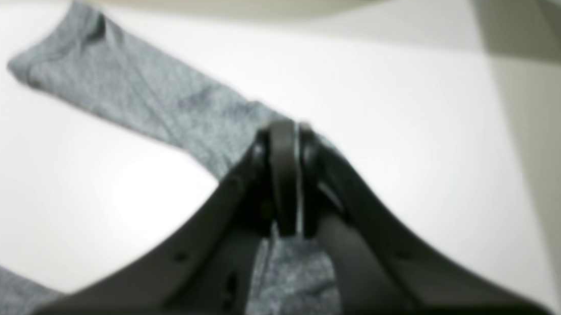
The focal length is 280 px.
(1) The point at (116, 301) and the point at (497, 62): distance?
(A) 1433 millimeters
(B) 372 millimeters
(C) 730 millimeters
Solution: (B)
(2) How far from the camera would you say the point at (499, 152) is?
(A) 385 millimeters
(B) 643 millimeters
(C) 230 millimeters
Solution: (C)
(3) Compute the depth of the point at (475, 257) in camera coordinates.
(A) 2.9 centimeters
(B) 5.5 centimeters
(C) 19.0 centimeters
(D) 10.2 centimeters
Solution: (C)
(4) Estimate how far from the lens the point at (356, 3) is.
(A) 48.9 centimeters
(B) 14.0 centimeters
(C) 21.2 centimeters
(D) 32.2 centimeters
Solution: (D)
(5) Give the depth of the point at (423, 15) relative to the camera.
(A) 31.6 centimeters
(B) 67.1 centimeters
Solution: (A)
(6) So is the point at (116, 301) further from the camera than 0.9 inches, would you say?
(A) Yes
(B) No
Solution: (A)
